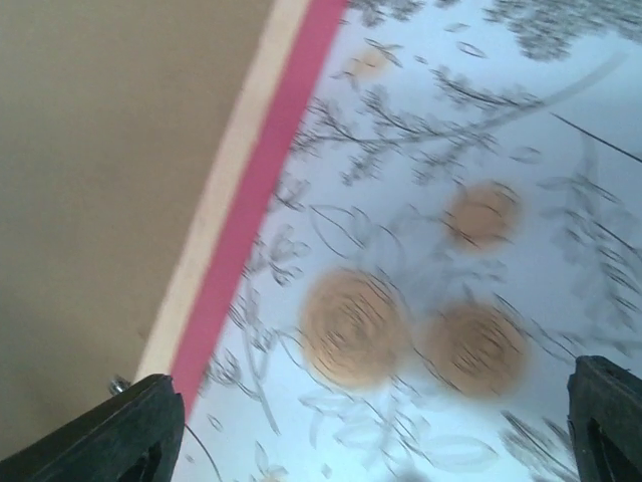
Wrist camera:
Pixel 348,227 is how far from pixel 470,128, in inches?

Roughly 2.0 in in a straight line.

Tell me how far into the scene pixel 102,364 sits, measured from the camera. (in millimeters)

About 184 mm from the camera.

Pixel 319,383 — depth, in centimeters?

14.5 cm.

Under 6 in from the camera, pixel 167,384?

yes

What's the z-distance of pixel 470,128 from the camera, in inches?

Pixel 470,128 sits about 5.1 in away.

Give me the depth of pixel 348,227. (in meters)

I'd estimate 0.147 m.

